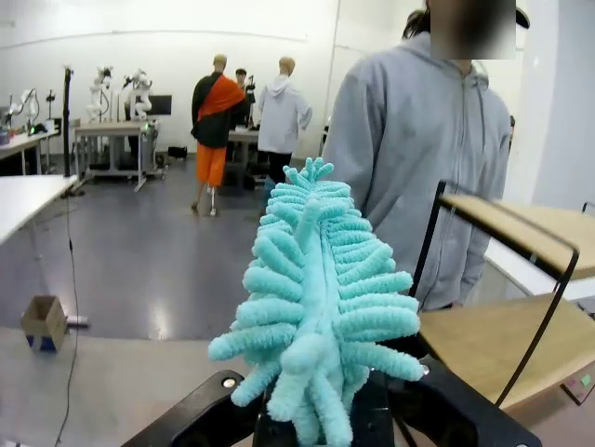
Which one is deeper in the image, the spot at pixel x=557, y=352 or the spot at pixel x=168, y=261? Answer in a sentence.
Answer:
I think the spot at pixel x=168, y=261.
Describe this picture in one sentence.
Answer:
A gripper holds a fluffy turquoise object with many soft fringes in a workshop-like room, with a person in a grey hooded top standing close by and mannequins, tables and robot arms in the background.
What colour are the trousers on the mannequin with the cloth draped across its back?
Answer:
Orange
What's the camera depth reading for the spot at pixel x=115, y=372? Answer in a sentence.
Answer:
The spot at pixel x=115, y=372 sits about 1.41 m away.
What is the depth value of the shelf at pixel x=507, y=229? Tell me briefly.
Answer:
Maybe 0.29 m.
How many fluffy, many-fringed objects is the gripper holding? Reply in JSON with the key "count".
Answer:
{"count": 1}
how far away is the spot at pixel x=572, y=90 from the camera in this shot
Answer in a sentence.
Answer:
The depth is 1.43 m.
